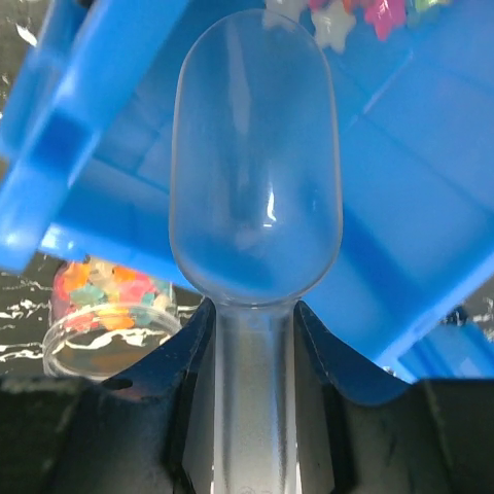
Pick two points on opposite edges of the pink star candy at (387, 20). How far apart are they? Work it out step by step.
Real size ≈ 1.9 cm
Edge pixels: (366, 20), (404, 20)
Size in the image = 404 - 366 = 38 px
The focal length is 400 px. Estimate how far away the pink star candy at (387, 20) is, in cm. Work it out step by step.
Depth = focal length × real size / size in the image = 400 × 1.9 / 38 = 20.0 cm
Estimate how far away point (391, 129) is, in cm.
19.6
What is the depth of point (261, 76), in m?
0.116
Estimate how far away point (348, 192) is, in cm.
20.2
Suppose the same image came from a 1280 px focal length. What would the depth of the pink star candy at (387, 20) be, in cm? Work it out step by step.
Depth = focal length × real size / size in the image = 1280 × 1.9 / 38 = 64.0 cm
